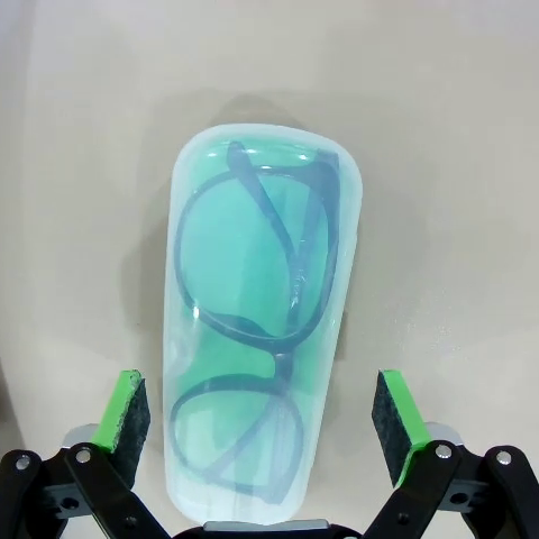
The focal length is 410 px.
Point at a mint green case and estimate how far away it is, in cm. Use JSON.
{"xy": [265, 197], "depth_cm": 12.2}
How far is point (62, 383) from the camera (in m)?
0.163
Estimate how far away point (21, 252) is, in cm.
14.4
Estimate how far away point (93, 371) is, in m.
0.163
